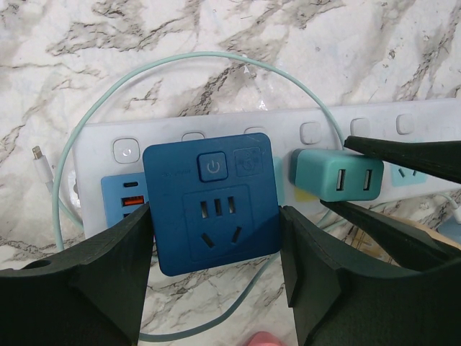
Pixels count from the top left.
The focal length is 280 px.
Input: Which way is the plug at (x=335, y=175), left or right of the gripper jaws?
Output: right
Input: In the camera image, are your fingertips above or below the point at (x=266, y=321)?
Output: above
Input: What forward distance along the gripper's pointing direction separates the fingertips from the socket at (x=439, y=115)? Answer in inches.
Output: 4 in
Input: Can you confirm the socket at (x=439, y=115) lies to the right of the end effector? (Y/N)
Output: Y
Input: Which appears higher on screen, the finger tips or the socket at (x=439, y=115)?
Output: the socket at (x=439, y=115)
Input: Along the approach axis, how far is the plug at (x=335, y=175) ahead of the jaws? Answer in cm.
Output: 2 cm
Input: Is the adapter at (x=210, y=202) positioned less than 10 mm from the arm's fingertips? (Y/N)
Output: N
